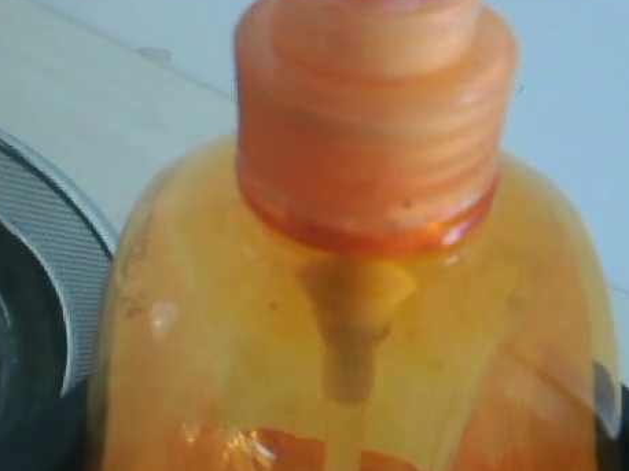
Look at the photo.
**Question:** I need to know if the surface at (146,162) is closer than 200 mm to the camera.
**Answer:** No.

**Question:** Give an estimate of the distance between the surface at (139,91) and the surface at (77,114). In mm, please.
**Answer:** About 47 mm.

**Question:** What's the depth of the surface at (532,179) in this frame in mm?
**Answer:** About 417 mm.

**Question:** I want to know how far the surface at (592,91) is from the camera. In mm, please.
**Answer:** About 377 mm.

